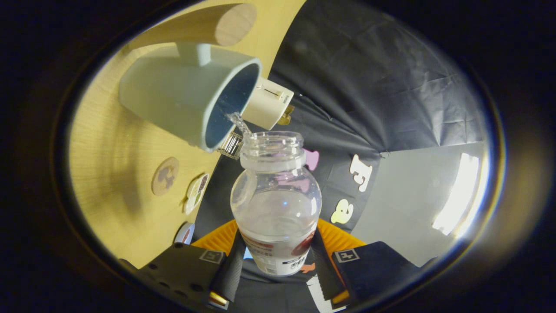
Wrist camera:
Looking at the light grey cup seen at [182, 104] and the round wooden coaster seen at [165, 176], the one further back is the round wooden coaster.
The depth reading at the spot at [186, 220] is 41.7cm.
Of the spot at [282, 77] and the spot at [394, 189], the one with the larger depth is the spot at [394, 189].
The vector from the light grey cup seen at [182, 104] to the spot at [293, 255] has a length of 14.2cm.
